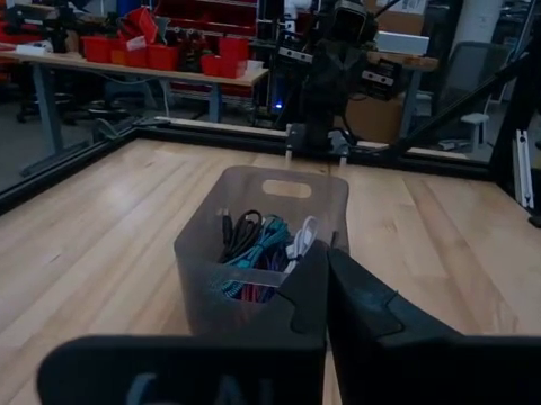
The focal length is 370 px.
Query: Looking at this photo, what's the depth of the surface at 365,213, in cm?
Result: 52.7 centimetres.
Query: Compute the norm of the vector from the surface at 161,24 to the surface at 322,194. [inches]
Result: 85.6 inches.
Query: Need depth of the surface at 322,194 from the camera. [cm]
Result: 42.6 centimetres.
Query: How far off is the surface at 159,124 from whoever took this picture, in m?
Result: 0.789 metres.
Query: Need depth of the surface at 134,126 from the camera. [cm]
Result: 76.3 centimetres.
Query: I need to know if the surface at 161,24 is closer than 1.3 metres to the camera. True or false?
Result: False.
